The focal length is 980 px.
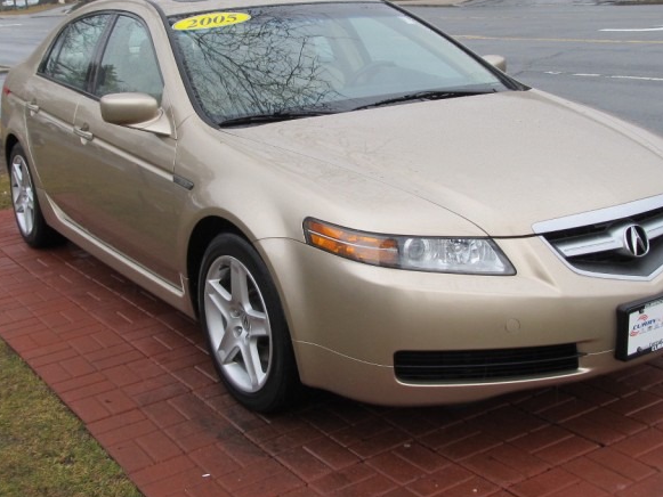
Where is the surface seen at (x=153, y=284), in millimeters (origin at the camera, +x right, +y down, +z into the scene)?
(-830, 166, 4565)

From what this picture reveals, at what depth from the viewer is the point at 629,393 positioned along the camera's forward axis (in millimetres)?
3936

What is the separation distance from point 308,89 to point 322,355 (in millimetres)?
1462

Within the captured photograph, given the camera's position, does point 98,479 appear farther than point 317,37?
No

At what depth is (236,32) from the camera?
4686 millimetres

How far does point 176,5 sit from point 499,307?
8.47ft

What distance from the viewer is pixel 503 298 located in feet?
10.4

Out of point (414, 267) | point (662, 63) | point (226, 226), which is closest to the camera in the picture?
point (414, 267)

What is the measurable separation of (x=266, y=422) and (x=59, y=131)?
7.90 ft

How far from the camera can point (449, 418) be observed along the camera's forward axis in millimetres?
3810

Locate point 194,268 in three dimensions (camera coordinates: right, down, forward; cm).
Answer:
(-58, 8, 415)

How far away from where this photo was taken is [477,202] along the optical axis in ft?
11.0

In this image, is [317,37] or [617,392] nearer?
[617,392]

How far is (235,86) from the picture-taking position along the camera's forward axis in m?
4.37

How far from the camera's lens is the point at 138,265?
15.5 ft

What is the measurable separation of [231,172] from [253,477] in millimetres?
1147

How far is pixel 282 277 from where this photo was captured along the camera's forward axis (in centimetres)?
346

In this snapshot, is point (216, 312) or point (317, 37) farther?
point (317, 37)

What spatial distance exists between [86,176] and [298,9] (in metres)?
1.41

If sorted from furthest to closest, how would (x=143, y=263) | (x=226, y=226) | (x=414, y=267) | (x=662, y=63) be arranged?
(x=662, y=63) > (x=143, y=263) > (x=226, y=226) > (x=414, y=267)

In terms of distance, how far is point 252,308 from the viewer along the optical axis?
12.4 feet

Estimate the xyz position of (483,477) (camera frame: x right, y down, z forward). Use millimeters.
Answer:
(509, 766, 3377)

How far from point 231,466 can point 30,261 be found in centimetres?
316
